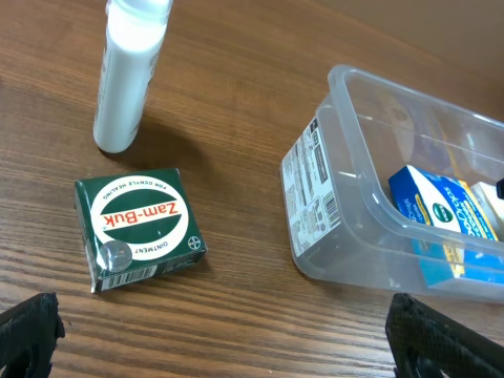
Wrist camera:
Query: Should someone push the white bottle seen at x=137, y=16 leftward, as the camera sees it, to bring it within the gripper's reach?
a: no
b: yes
Result: a
Query: Which side of the white bottle seen at x=137, y=16 do I nudge, right or left, so it ends up closer to the middle of the image?
a: left
b: right
Result: a
Query: The green Zam-Buk box seen at x=142, y=235 would fall on which page of a book spread, right or left, if the image is printed mirrored?
a: right
b: left
Result: a
